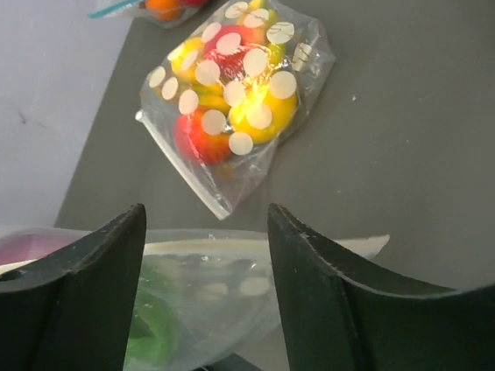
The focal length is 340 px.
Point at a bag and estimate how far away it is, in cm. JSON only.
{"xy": [238, 86], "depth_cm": 38.9}
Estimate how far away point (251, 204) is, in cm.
41.8
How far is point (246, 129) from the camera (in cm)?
39.3
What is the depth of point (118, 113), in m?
0.71
